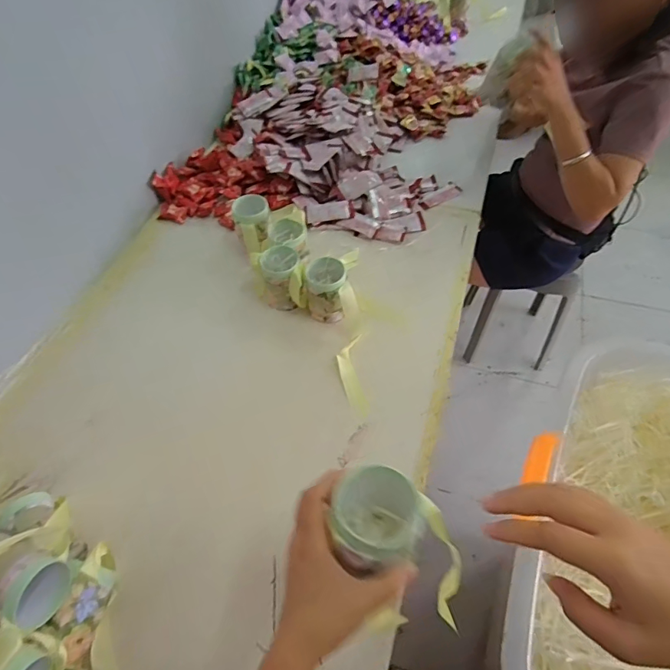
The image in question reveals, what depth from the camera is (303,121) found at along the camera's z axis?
3.477 feet

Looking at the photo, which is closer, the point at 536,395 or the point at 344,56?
the point at 344,56

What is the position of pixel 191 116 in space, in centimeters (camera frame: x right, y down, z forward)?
(-34.2, -52.1, 107.5)

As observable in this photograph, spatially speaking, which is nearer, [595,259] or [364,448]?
[364,448]

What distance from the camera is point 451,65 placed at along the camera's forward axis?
1.32m

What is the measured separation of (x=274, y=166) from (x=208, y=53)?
42.9 centimetres

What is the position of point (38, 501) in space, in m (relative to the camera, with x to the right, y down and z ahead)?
(-0.375, 0.211, 0.571)

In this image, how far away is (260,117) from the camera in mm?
1123

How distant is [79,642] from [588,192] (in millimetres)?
1022

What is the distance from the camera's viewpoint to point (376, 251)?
0.90 meters

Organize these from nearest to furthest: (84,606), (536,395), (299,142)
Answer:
(84,606) → (299,142) → (536,395)

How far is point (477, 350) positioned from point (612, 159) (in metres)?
0.81

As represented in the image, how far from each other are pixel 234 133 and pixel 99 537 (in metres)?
0.95

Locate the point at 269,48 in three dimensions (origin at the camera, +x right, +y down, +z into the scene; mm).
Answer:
(-181, -793, 1249)

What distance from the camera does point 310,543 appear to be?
342mm

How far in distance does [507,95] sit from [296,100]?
0.55 m

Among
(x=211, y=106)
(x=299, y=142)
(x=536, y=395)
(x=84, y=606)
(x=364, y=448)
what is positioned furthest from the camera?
(x=536, y=395)

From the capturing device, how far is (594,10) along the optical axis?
2.736ft

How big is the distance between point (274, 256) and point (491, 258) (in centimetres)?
61.3

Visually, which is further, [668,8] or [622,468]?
[668,8]

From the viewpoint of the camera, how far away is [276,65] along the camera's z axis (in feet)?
4.08

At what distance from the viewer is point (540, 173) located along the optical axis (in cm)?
110.8

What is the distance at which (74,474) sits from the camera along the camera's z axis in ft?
2.17
